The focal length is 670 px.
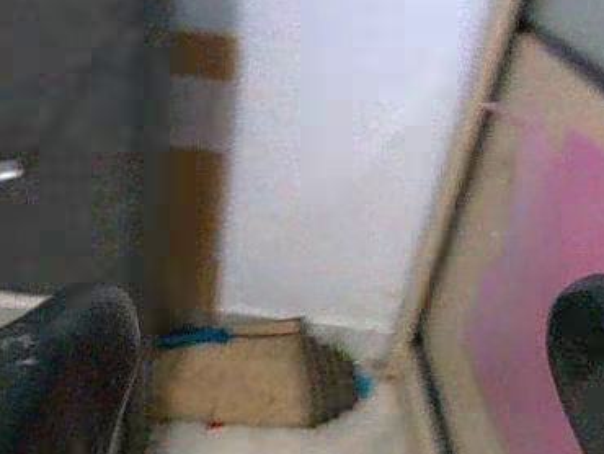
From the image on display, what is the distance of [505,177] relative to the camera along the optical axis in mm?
959

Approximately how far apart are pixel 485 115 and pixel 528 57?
0.466 ft

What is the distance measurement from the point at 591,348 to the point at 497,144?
0.965 meters

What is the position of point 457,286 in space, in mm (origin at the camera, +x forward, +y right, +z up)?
(1093, 258, -101)

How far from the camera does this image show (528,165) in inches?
34.86

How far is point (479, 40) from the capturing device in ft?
3.461

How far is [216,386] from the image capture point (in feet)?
3.691

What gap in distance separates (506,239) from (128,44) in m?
0.563

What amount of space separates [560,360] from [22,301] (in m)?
0.750

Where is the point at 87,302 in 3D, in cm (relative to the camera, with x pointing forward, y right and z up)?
(8.8, -2.9, -1.0)

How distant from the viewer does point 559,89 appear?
2.751ft

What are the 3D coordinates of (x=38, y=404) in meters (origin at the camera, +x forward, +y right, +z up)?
(0.066, -0.027, -0.018)

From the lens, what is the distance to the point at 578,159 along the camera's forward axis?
756 mm

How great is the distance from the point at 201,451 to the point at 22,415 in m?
1.078

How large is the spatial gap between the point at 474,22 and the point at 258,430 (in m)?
0.757

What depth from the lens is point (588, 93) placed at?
76.4 cm

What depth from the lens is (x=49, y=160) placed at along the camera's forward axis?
0.684 m

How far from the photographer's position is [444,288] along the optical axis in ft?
3.805
